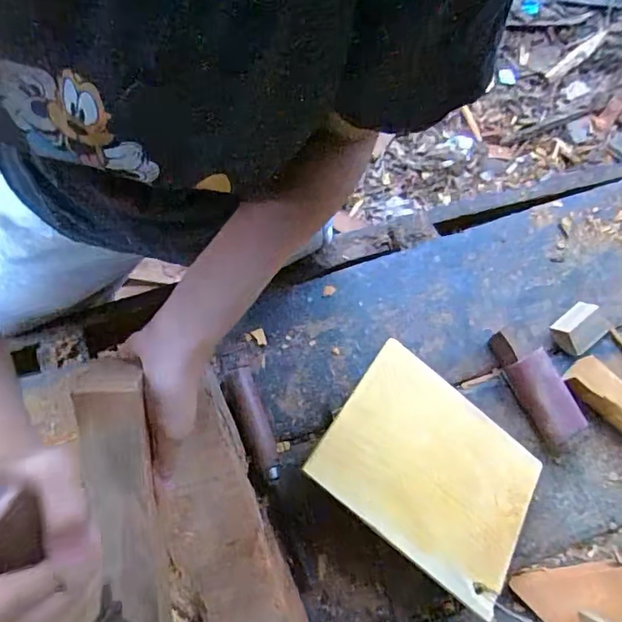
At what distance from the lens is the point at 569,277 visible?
687mm

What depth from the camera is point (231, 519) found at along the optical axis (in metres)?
0.46

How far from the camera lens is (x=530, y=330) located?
625 millimetres

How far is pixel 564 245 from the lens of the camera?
70.4cm

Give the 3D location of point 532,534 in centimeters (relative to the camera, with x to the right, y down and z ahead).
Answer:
(26.3, 26.5, 59.8)

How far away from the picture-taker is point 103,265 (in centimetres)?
62.4

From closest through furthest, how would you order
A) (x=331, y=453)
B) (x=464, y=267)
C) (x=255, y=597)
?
(x=255, y=597) < (x=331, y=453) < (x=464, y=267)

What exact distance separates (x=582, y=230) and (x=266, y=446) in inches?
20.49

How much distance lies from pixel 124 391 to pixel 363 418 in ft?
0.98

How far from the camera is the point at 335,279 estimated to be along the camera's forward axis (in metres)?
0.70

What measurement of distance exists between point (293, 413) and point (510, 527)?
0.28 meters

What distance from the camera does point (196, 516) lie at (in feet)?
1.50

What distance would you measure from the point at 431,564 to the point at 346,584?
0.365 feet

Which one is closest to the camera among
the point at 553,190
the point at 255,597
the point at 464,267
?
the point at 255,597

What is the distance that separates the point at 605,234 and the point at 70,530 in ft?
2.45

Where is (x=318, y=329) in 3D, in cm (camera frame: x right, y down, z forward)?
(1.1, 2.4, 67.3)

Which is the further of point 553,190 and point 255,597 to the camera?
point 553,190

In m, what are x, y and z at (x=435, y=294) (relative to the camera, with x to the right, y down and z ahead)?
(0.166, -0.022, 0.685)

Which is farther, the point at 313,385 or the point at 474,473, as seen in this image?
the point at 313,385

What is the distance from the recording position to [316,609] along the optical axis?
1.879ft

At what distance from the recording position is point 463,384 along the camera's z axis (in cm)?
65.4

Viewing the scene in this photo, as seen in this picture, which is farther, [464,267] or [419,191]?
[419,191]

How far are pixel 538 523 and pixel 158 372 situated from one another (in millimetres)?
509
